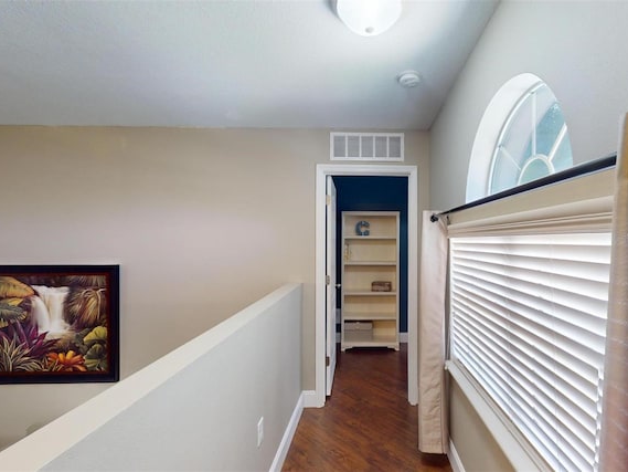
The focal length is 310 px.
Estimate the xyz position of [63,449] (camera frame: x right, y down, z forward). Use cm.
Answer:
(-42, 35, 51)

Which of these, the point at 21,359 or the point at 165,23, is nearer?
the point at 165,23

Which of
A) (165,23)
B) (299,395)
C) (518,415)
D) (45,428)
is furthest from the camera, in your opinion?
(299,395)

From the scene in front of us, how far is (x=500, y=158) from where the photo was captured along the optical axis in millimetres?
1645

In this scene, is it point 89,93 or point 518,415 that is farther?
point 89,93

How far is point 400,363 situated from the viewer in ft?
11.5

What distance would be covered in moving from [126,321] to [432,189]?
2.80m

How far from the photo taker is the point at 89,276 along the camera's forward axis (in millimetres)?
2598

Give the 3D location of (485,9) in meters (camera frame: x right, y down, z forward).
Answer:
(0.72, -0.95, 1.32)

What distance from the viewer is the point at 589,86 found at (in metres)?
0.80

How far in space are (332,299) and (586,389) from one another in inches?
86.2

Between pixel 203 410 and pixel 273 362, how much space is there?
832mm

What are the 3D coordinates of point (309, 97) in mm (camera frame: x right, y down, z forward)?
(-32, -942, 2125)

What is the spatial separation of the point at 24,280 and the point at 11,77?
161cm

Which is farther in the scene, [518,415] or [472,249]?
[472,249]

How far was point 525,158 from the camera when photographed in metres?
1.41

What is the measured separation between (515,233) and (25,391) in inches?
143

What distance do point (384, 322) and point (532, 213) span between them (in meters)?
3.34

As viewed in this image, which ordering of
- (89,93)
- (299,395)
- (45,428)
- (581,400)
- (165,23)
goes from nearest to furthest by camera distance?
(45,428), (581,400), (165,23), (89,93), (299,395)

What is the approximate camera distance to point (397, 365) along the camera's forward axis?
3.45 m

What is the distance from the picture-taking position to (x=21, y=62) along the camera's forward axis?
170 centimetres

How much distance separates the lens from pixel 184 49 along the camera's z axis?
5.20ft

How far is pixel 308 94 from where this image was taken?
2078 mm
